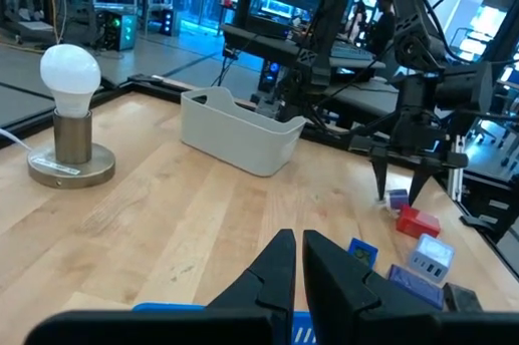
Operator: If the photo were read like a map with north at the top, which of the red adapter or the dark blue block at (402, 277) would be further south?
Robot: the dark blue block
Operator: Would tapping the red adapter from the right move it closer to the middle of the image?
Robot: yes
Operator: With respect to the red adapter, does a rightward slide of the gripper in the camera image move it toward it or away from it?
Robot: toward it
